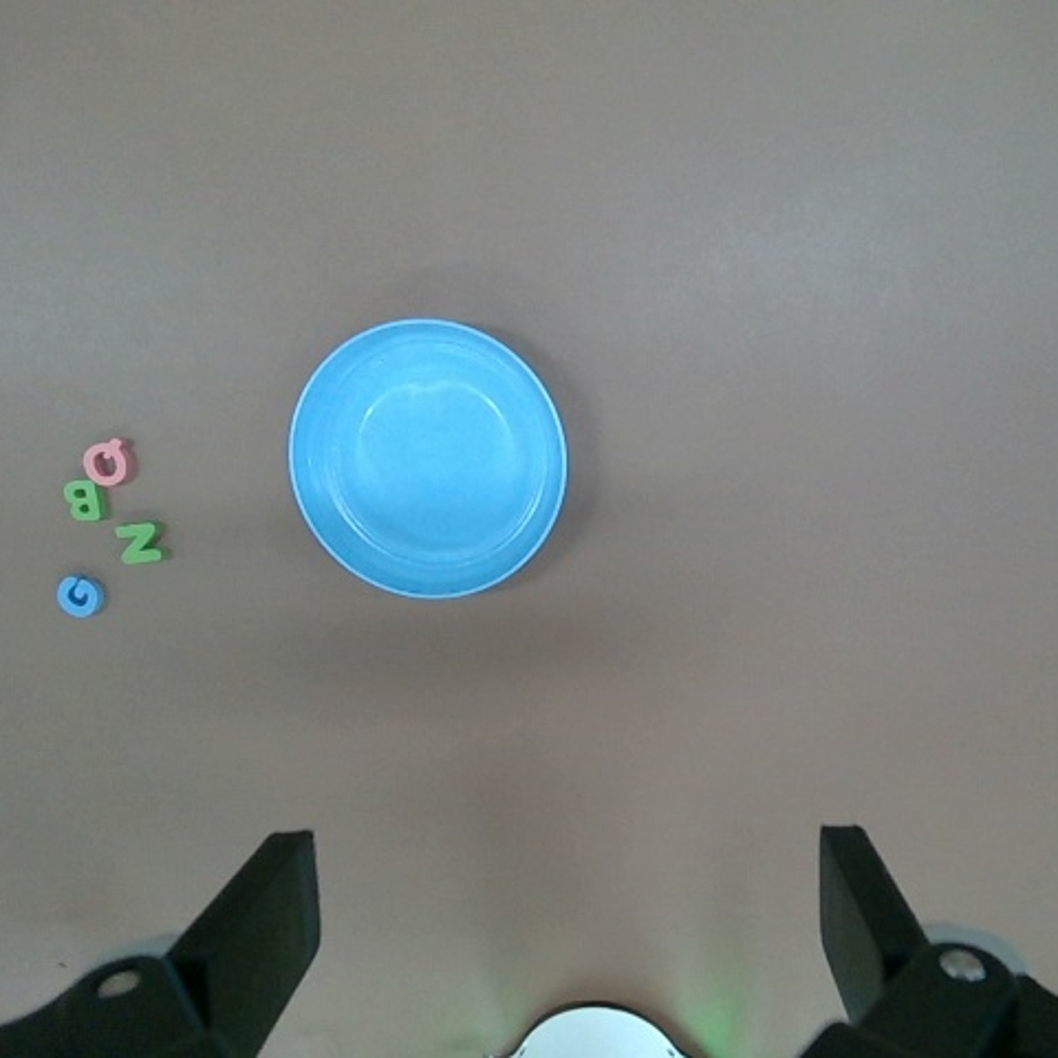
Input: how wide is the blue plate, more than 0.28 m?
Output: no
